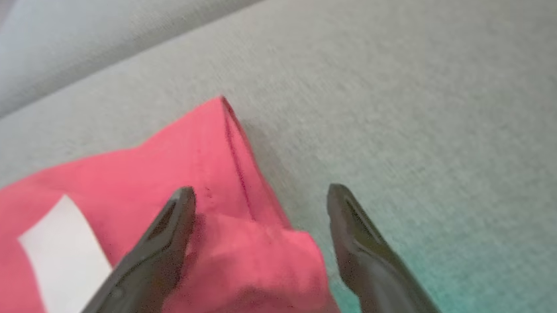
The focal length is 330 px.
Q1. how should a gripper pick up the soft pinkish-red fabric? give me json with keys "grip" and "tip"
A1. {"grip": "pinch a raised fold between the fingers", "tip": "lift slowly so it doesn't slip or snag"}

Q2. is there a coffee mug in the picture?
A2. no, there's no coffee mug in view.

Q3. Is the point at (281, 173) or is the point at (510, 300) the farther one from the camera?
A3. point at (281, 173)

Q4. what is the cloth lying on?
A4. a plain greyish surface

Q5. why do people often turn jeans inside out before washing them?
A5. it helps keep the outside from fading and wearing as quickly.

